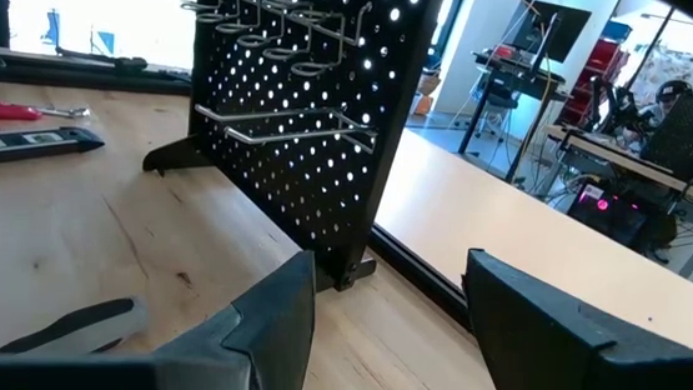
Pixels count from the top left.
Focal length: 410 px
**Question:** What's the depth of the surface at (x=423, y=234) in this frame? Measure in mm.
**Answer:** About 579 mm

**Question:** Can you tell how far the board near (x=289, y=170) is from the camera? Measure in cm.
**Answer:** About 38.6 cm

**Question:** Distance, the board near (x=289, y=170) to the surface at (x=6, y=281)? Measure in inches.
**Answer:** About 8.8 in

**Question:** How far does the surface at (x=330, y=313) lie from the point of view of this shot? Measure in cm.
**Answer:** About 34.4 cm

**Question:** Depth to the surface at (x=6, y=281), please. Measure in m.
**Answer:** About 0.282 m

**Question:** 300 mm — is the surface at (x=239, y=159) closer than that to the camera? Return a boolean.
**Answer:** False

